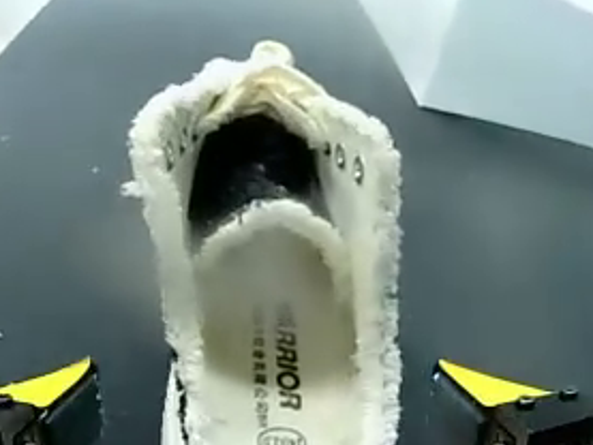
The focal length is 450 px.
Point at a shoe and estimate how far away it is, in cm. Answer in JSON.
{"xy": [264, 185], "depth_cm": 16.4}
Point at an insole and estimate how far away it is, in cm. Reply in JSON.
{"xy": [279, 394], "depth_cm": 15.4}
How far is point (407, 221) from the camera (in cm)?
27.0
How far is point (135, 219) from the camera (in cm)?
23.6
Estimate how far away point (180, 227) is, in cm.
12.9
